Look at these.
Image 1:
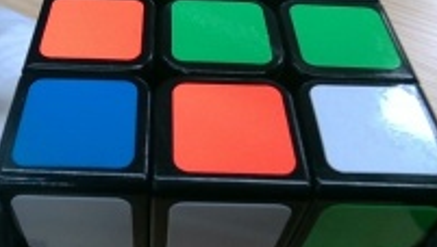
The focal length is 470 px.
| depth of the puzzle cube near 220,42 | 2.8 inches |
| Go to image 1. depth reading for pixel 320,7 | 3.1 inches |
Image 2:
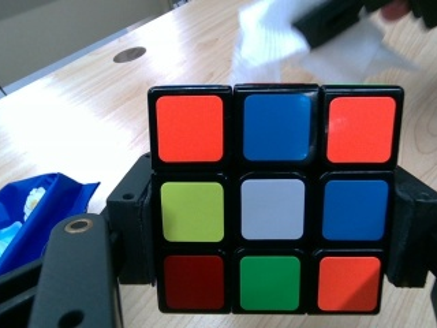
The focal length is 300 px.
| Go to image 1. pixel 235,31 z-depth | 2.9 inches |
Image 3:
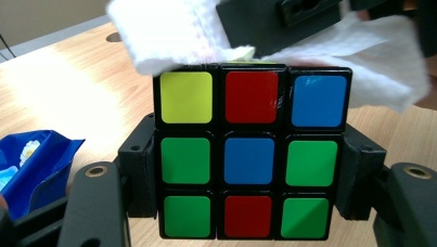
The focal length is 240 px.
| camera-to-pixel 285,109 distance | 2.9 inches |
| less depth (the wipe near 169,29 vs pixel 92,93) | the wipe near 169,29 |
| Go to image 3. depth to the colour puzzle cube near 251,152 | 3.0 inches |
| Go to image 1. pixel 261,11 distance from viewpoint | 3.0 inches |
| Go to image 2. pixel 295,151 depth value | 2.9 inches |
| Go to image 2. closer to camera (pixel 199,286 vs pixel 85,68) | pixel 199,286 |
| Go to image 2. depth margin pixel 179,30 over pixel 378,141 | 15.4 inches |
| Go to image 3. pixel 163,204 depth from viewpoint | 3.2 inches |
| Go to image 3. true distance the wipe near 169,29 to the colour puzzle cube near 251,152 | 2.1 inches |
